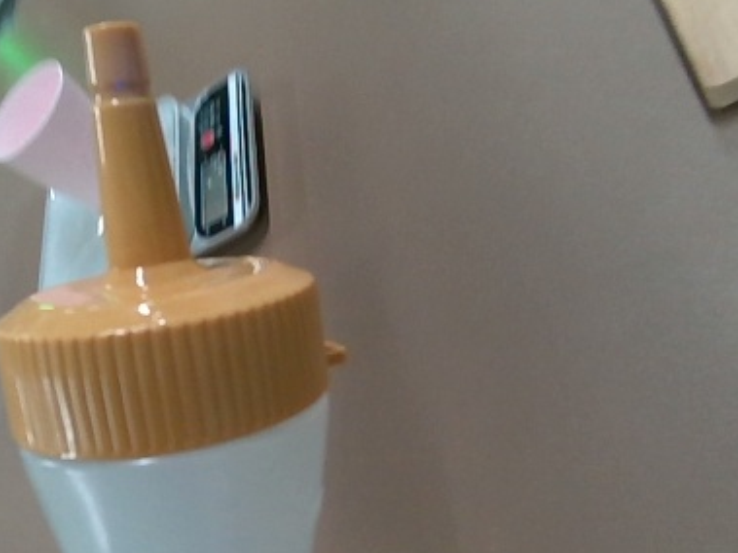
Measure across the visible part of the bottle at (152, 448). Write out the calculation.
Real size ≈ 4.1 cm
Opposite edges: (32, 480), (326, 404)
Size in pixels = √((326 - 32)² + (480 - 404)²) = 304 px
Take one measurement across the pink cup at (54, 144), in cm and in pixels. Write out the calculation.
Real size ≈ 6.7 cm
Opposite edges: (37, 182), (81, 90)
Size in pixels = √((81 - 37)² + (182 - 90)²) = 102 px
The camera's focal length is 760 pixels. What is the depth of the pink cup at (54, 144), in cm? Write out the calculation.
Depth = focal length · real size / size in pixels = 760 · 6.7 / 102 = 49.9 cm
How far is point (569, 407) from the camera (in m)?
0.335
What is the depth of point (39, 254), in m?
0.671
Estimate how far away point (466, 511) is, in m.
0.347
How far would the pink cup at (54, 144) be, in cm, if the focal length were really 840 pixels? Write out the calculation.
Depth = focal length · real size / size in pixels = 840 · 6.7 / 102 = 55.2 cm
